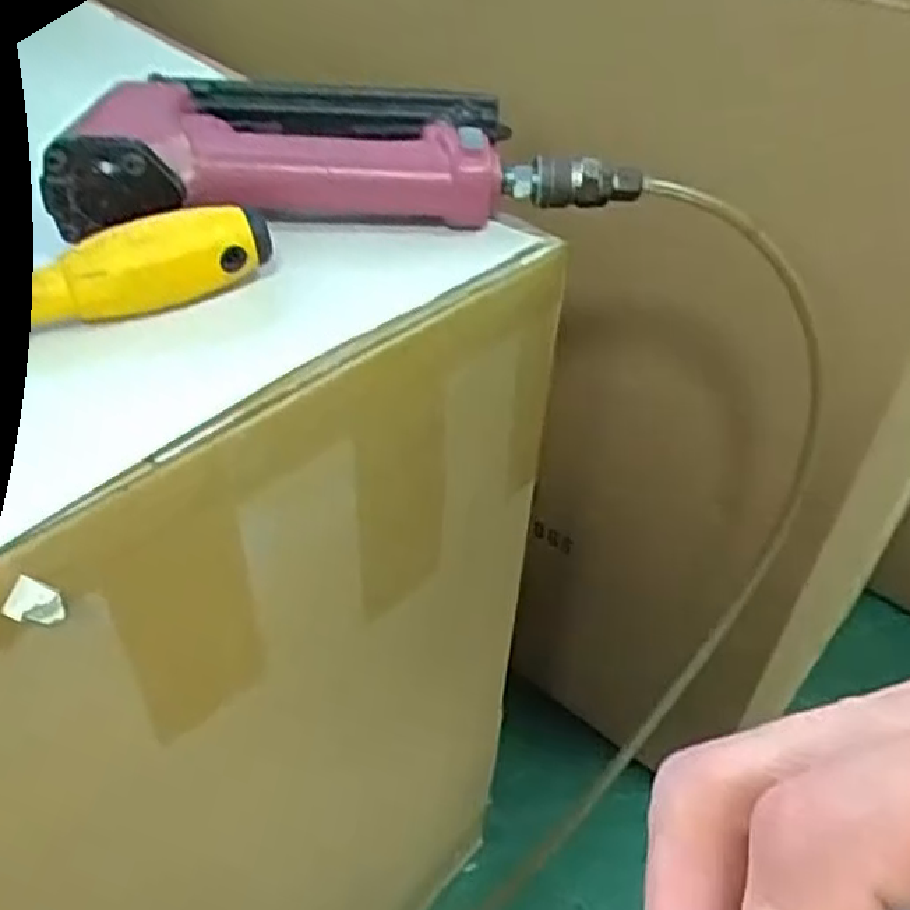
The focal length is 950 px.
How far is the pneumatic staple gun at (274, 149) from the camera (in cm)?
43.5
